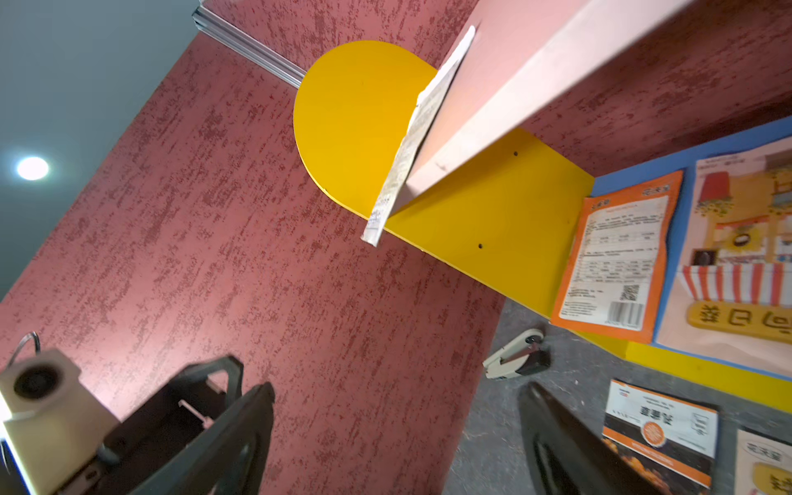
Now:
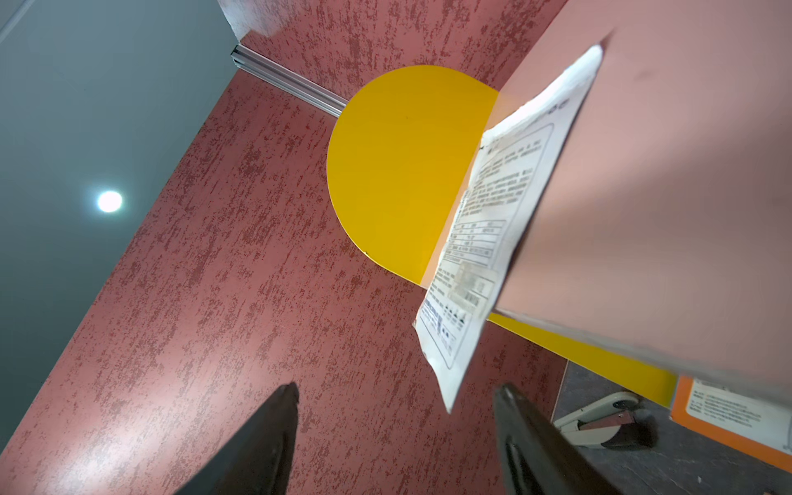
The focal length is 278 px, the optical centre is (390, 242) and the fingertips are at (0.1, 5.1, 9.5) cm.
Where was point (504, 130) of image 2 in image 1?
[431, 89]
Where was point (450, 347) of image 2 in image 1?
[380, 220]
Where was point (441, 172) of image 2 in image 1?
[389, 129]
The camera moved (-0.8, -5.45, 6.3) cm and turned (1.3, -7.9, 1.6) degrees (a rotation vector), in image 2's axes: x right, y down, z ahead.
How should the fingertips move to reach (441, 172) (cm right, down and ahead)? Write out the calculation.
Match in image 1: (389, 129)
Lens distortion: small, but non-square pixels can throw off triangulation
Depth by eye ≈ 26.5 cm
Right of the camera ≈ 4.9 cm
Down from the camera ≈ -6.2 cm
Offset = (right, down, depth) - fingertips = (4.9, -6.2, 26.5) - (0.1, 5.1, 9.5) = (4.8, -11.3, 17.0) cm
Is that point where the fingertips would close? no
